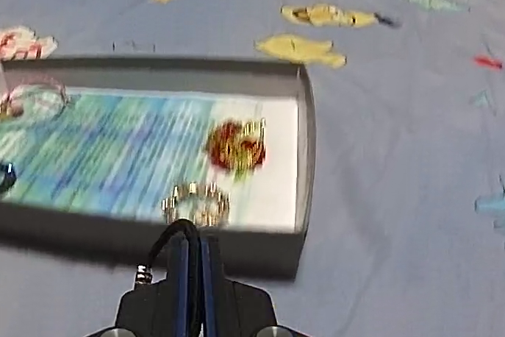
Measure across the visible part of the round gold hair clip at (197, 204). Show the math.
Real size ≈ 4.1 cm
Endpoints: (163, 201), (228, 207)
Apparent size = √((228 - 163)² + (207 - 201)²) = 65 px
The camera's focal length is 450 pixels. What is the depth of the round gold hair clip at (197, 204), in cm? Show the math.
Distance from the camera = focal length × real size / apparent size = 450 × 4.1 / 65 = 28.4 cm
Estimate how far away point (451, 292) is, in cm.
20.4
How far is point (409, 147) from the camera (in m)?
0.311
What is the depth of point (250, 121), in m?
0.351
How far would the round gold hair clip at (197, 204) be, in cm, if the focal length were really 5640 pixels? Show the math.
Distance from the camera = focal length × real size / apparent size = 5640 × 4.1 / 65 = 355.8 cm
